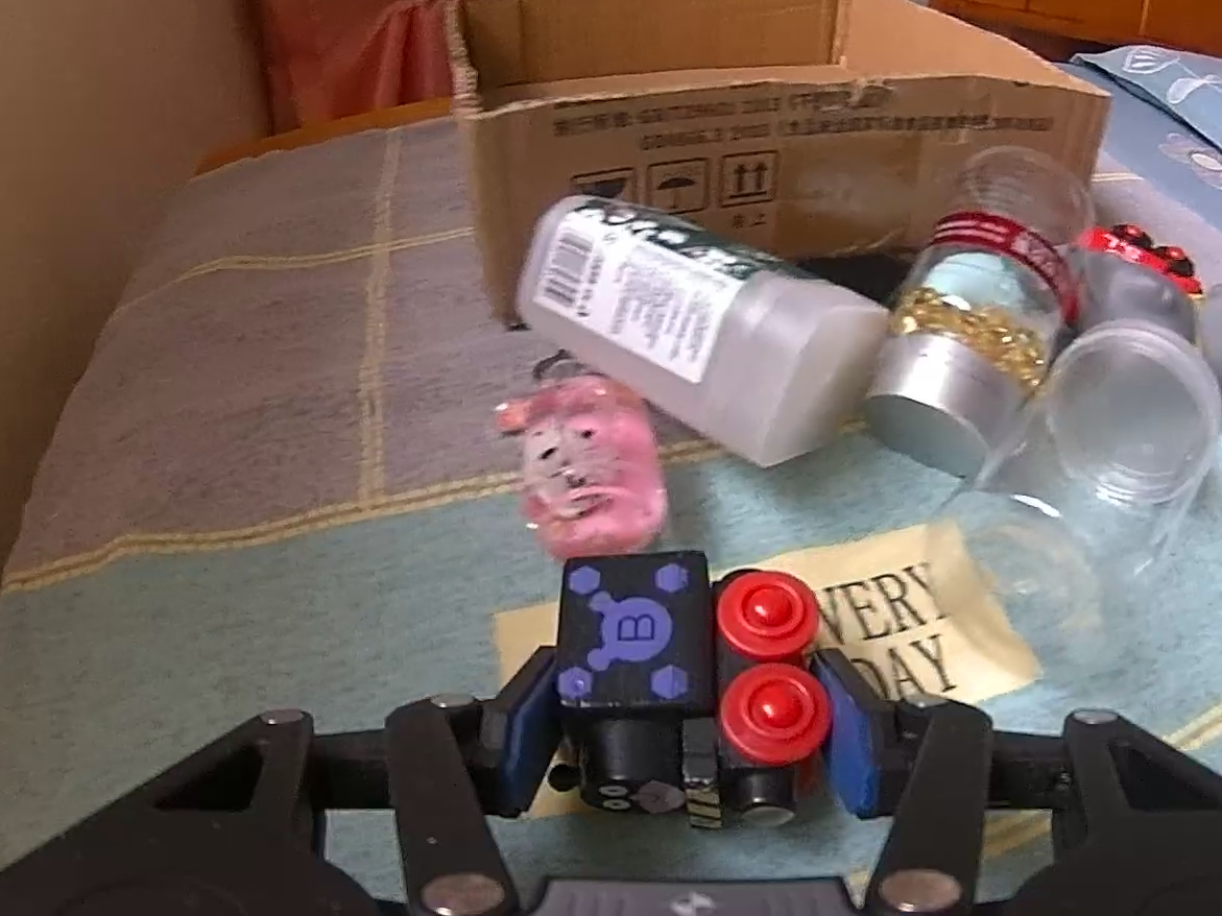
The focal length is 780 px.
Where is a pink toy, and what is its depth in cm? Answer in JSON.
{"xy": [593, 489], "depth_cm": 18.1}
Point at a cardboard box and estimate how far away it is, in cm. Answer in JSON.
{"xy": [801, 117], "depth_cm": 23.0}
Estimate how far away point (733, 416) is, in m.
0.178
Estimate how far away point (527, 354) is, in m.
0.245
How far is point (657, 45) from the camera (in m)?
0.420
